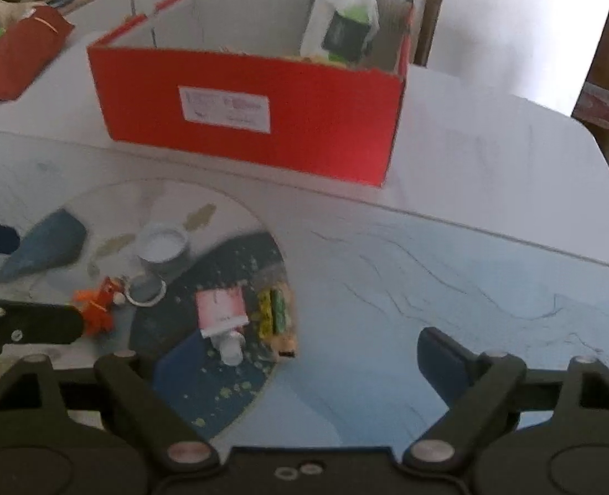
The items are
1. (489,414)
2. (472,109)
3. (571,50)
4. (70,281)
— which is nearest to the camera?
(489,414)

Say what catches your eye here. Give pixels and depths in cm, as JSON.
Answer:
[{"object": "open red box", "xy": [254, 108], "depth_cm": 31.0}, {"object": "red bag", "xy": [10, 58], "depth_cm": 47.4}, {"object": "toy", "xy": [99, 298], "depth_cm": 25.1}, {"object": "small white bottle", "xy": [229, 348], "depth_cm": 23.1}, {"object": "white pack", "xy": [343, 20], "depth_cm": 36.5}, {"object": "pink packet", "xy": [222, 310], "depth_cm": 23.2}]

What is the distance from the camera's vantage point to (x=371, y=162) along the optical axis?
0.324 metres

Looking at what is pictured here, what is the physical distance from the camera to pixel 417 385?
232 millimetres

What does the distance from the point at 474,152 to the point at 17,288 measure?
432 mm

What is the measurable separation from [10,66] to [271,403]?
0.620m

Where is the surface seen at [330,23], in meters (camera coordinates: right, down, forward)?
(0.025, -0.228, 0.376)

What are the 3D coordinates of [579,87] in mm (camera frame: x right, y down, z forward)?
(856, -493, 1004)

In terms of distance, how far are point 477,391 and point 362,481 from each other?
0.036m

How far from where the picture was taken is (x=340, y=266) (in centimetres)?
29.0

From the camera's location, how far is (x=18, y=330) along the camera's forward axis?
0.450 feet

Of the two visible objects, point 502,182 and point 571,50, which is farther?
point 571,50

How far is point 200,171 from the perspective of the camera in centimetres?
35.2

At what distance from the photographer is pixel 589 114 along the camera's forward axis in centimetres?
197.2

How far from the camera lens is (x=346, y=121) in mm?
298

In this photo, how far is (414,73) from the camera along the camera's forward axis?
0.488 meters

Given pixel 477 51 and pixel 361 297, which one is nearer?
pixel 361 297

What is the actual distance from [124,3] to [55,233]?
33.73 inches
